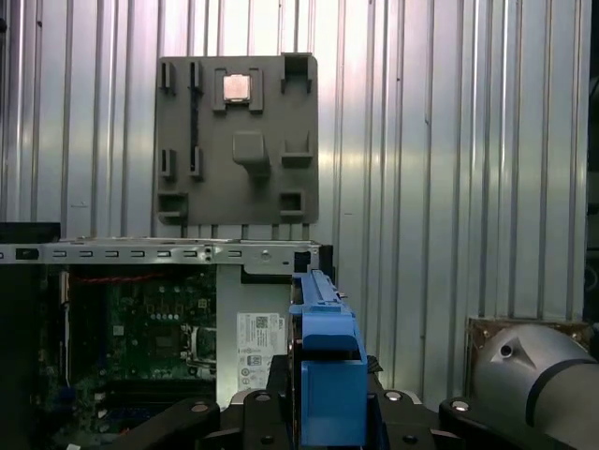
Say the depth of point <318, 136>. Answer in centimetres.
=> 49.1cm
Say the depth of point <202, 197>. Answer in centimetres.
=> 48.2cm
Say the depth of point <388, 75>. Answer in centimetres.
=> 49.3cm
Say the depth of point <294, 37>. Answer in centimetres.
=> 49.1cm
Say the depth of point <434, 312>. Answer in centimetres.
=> 49.3cm
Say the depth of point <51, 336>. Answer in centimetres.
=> 46.3cm
